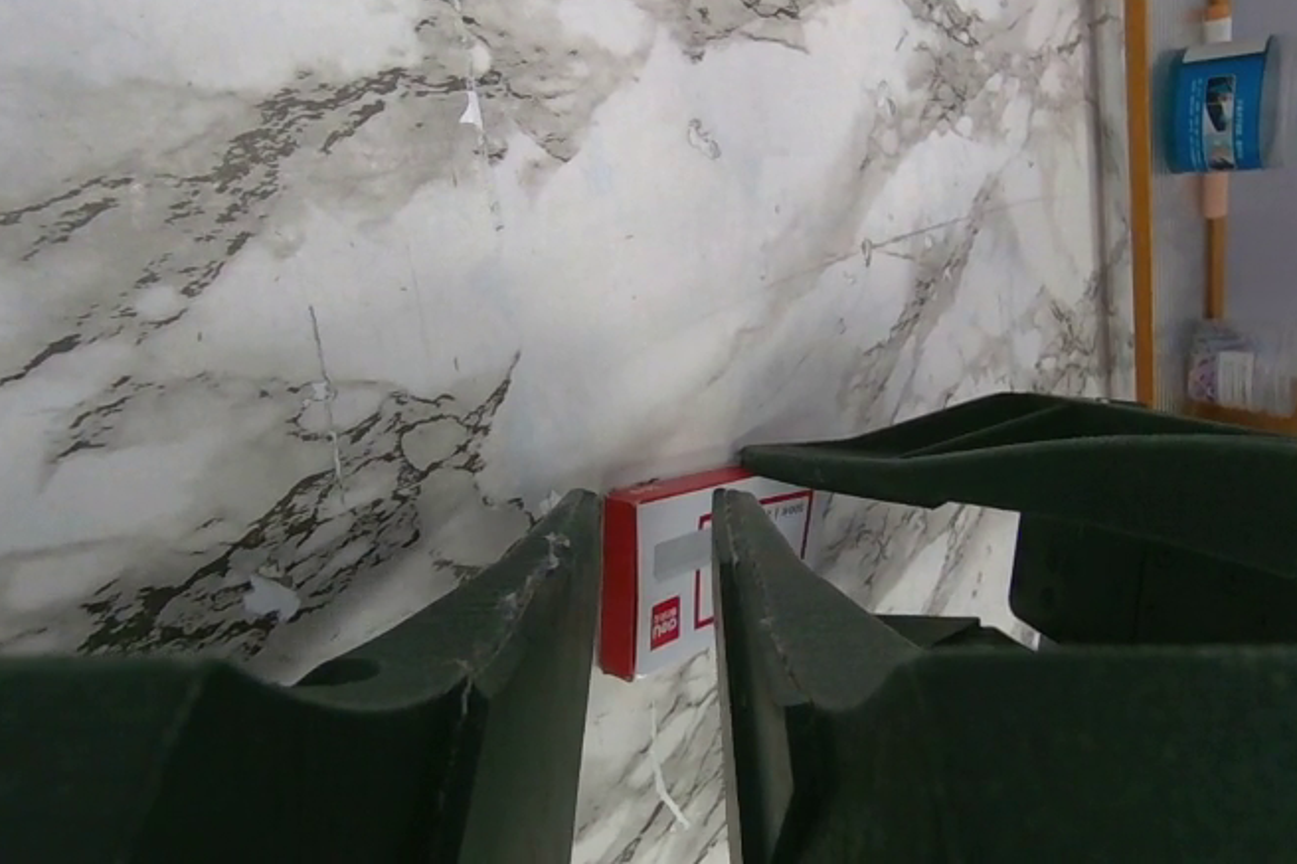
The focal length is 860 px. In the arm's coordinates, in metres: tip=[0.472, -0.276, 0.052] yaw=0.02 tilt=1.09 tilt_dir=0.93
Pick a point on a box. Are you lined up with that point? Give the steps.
Box: pixel (655, 518)
Going straight down, the gripper lands at: (542, 485)
Gap right in the picture ≈ 0.023 m
Gap up in the picture ≈ -0.009 m
Picture right, in the arm's axes = (cos(yaw), sin(yaw)) = (cos(0.02), sin(0.02)) = (1.000, 0.020)
Picture up, in the arm's axes = (-sin(yaw), cos(yaw)) = (-0.020, 1.000)
Move = gap right × picture right + gap up × picture up = 0.023 × (1.000, 0.020) + (-0.009) × (-0.020, 1.000) = (0.023, -0.009) m
New position = tip + move = (0.472, -0.276) + (0.023, -0.009) = (0.495, -0.285) m
Length of the move = √(0.023² + (-0.009)²) = 0.025 m
Lined up (within 0.02 m)? 0.025 ≥ 0.02, so no
